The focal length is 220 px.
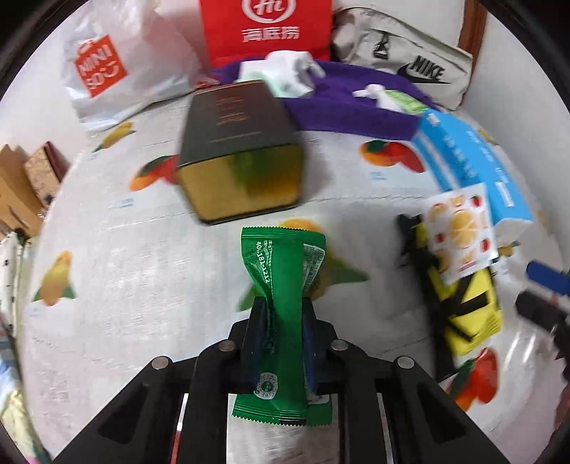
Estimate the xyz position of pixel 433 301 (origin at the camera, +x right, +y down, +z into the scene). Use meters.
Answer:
(0.102, 0.036, 0.118)

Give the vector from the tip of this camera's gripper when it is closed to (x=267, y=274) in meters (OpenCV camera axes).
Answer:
(-0.008, -0.020, -0.007)

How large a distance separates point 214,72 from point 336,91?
7.37 inches

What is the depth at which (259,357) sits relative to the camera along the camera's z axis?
0.079 meters

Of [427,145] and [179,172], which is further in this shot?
[427,145]

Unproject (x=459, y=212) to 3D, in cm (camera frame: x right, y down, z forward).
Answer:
(12.2, -2.4, 11.2)

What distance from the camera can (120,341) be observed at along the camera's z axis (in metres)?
0.116

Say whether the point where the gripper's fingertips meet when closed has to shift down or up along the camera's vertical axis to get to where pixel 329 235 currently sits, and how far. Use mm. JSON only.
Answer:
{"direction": "up", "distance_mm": 44}

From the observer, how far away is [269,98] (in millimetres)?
141

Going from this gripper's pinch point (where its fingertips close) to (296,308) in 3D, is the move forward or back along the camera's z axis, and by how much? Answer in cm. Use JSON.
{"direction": "back", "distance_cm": 2.0}

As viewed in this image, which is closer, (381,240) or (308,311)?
(308,311)

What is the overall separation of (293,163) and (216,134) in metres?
0.052

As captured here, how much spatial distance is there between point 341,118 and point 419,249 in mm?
164

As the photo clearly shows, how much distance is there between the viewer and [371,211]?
16.7 centimetres

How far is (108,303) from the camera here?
5.07 inches

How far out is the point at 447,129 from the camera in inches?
5.94

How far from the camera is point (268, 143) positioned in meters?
0.112

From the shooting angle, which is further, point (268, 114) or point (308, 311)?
point (268, 114)

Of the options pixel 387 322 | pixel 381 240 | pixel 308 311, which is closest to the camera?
pixel 308 311

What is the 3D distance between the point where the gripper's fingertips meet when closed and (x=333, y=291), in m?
0.035

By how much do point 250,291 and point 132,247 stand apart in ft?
0.358

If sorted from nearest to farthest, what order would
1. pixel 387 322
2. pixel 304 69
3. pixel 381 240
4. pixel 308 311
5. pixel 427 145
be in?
1. pixel 308 311
2. pixel 387 322
3. pixel 381 240
4. pixel 427 145
5. pixel 304 69

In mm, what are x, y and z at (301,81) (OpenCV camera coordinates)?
(23, -193, 200)

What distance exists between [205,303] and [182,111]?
0.943 feet

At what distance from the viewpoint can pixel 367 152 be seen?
0.204m

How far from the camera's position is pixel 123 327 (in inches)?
4.76

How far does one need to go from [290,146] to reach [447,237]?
11.6 cm
